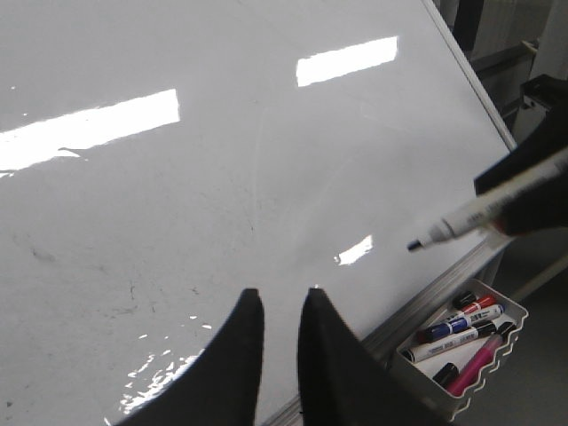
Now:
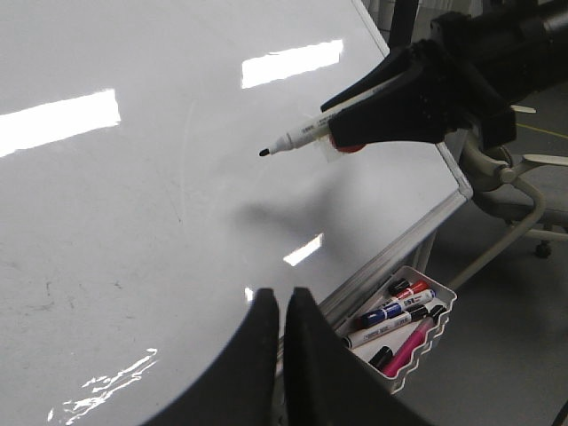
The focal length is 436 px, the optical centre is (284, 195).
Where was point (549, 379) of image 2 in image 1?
out of view
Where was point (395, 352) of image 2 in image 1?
[461, 370]
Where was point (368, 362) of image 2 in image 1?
[432, 378]
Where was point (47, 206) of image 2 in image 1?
[132, 212]
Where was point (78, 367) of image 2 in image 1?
[158, 371]
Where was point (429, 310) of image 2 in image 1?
[497, 326]
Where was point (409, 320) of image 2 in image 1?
[476, 337]
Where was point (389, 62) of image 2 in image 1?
moved
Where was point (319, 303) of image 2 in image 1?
[388, 315]
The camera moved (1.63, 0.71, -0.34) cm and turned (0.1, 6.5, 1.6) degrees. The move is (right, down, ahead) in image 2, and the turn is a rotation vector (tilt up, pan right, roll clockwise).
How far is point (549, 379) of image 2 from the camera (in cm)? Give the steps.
Same point in image 1: out of view, so can't triangulate
Depth ≈ 145.6 cm
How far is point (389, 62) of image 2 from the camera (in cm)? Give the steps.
Same point in image 1: it moved, so can't triangulate
Depth ≈ 31.1 cm
